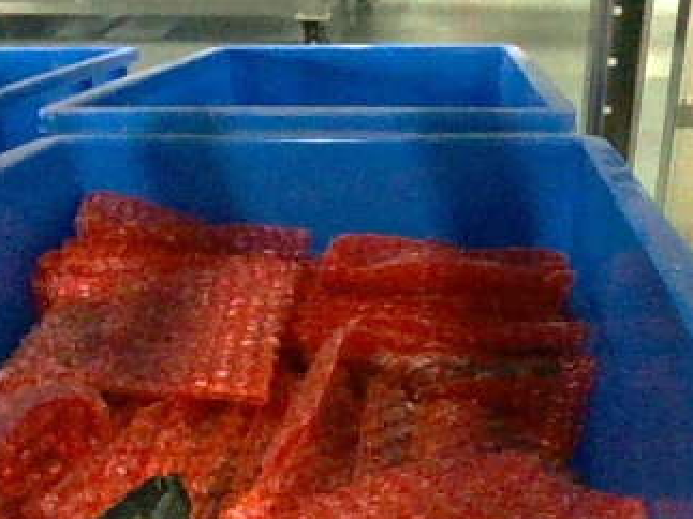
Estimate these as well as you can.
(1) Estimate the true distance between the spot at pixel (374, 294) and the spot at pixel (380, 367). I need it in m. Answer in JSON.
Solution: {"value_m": 0.046}
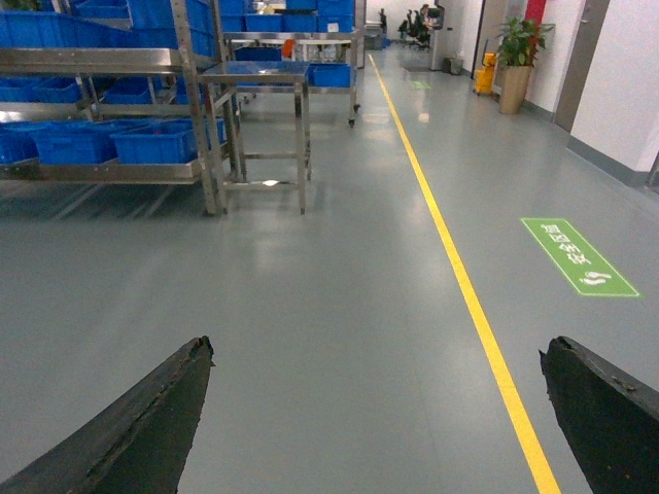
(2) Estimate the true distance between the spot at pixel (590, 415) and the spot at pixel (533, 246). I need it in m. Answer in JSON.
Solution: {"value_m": 2.295}
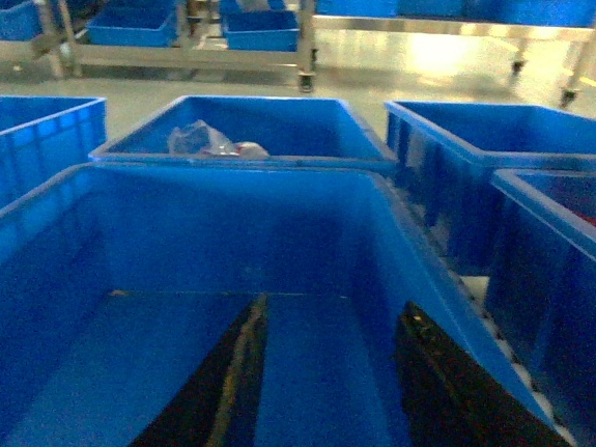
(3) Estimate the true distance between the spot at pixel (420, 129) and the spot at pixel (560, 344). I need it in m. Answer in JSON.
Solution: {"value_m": 0.399}
